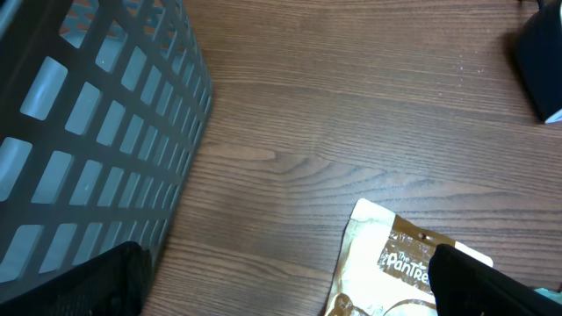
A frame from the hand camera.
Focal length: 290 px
> What's the forward offset of the grey lattice basket at column 106, row 84 from the fingertips along the tool axis? In cm, please. Leave out the unit.
9.4
> to point at the brown snack pouch at column 381, row 288 how must the gripper move in left right and up down
In cm, please. Leave out the unit. Count right and up as positive.
(10.7, -18.6)
> Where does the grey lattice basket at column 106, row 84 sit laterally compared with the fingertips? In cm, please. Leave out the unit. Count right as positive.
-10.0
> gripper pushed 40 centimeters where it points... still short of the brown snack pouch at column 381, row 288? True or false?
False.
